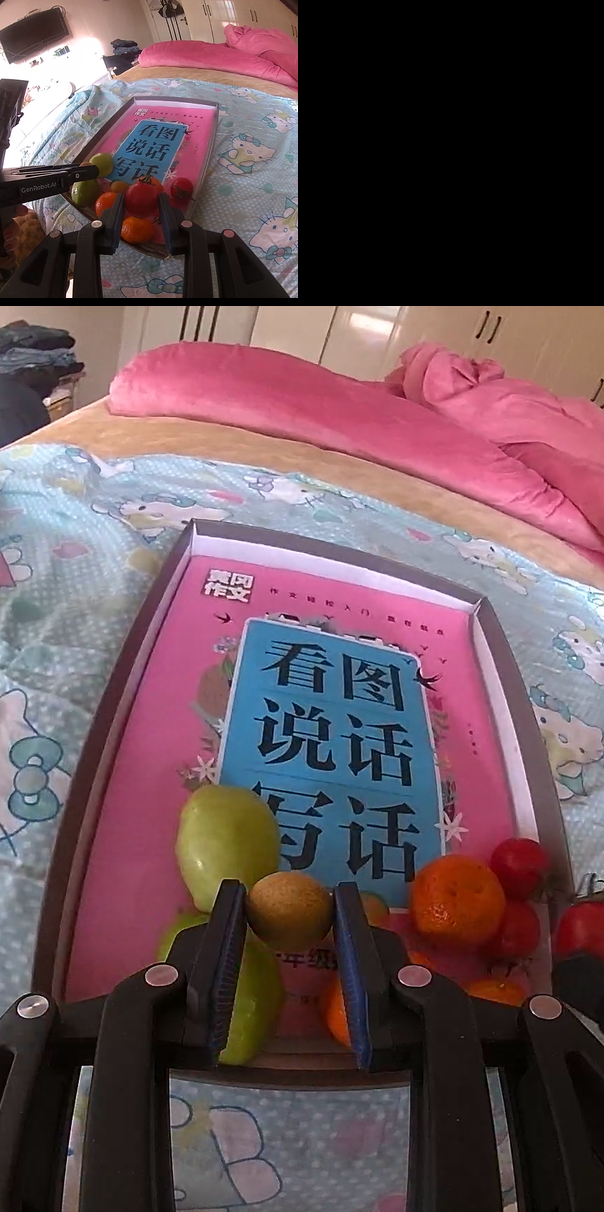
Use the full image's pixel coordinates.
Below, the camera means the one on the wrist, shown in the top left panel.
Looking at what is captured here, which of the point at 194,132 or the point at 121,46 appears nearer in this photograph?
the point at 194,132

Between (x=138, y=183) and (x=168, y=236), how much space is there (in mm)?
56

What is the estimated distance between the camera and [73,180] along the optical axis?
0.127 metres

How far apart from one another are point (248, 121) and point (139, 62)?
28.99 inches

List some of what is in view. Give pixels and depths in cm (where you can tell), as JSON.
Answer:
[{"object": "red tomato", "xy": [141, 198], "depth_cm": 10.5}, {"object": "wall-mounted television", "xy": [33, 43]}]

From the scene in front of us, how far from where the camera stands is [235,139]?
23.8 centimetres

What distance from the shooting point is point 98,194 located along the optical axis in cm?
20.8

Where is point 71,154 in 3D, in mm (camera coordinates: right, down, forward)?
(-185, 10, 305)

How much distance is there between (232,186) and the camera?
177 millimetres

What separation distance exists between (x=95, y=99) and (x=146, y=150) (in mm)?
344

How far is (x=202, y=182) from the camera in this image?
0.165 meters

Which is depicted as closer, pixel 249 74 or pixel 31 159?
pixel 31 159

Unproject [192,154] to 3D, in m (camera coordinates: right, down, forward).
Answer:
(0.072, 0.008, 0.227)

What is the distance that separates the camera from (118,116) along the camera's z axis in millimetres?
334

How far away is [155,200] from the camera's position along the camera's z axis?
0.356 feet

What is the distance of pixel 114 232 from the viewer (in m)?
0.070

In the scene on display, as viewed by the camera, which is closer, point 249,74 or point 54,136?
point 54,136

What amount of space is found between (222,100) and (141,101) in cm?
22.7
